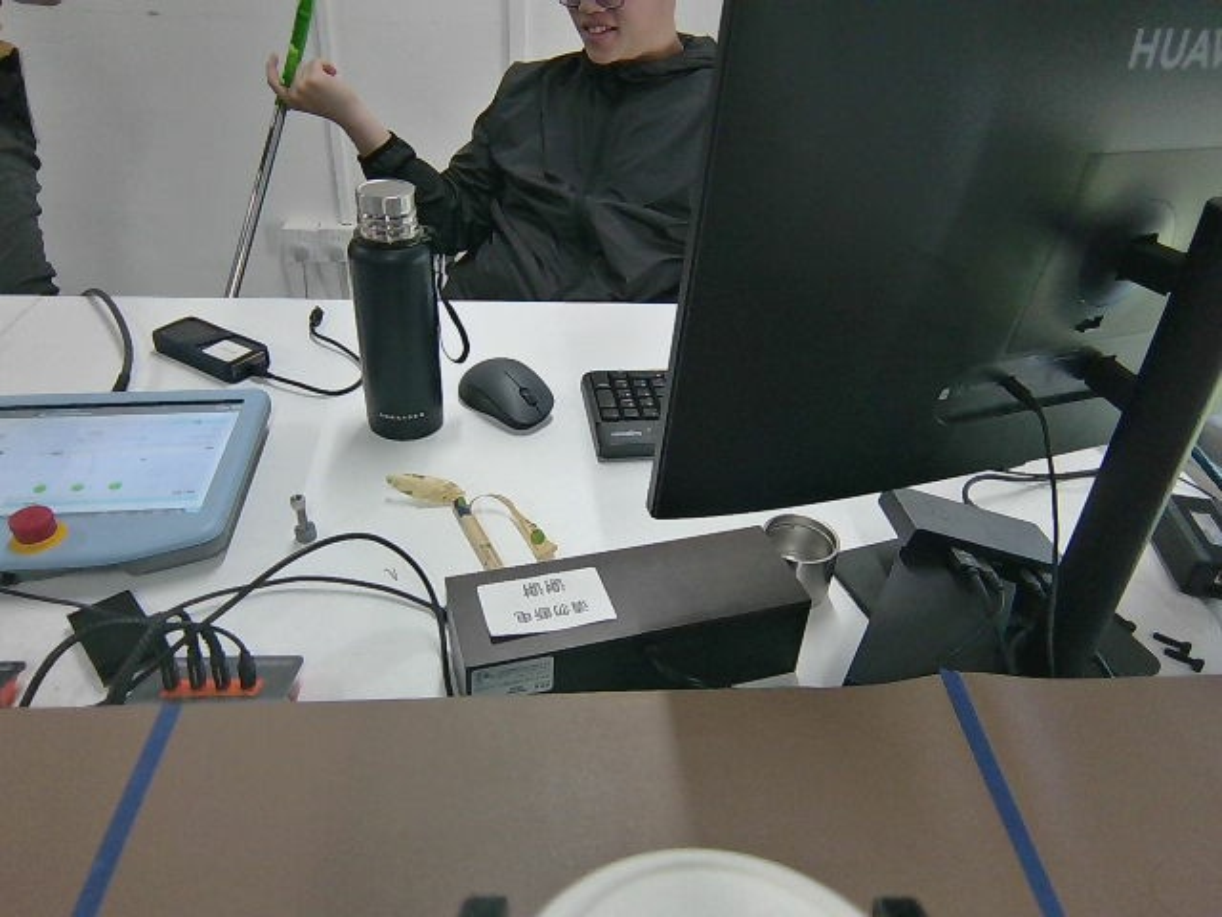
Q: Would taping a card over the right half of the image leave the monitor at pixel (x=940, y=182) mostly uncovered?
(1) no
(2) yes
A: 1
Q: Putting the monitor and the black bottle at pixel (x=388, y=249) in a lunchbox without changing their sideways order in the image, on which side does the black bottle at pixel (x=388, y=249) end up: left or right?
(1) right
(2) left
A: 2
